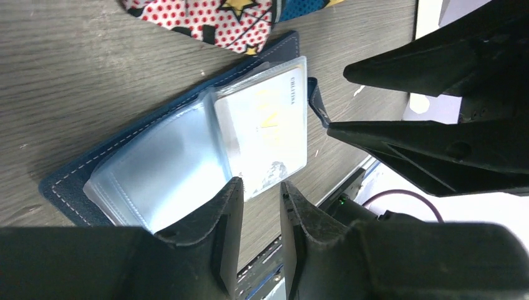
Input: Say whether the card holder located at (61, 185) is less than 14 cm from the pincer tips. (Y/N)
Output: Y
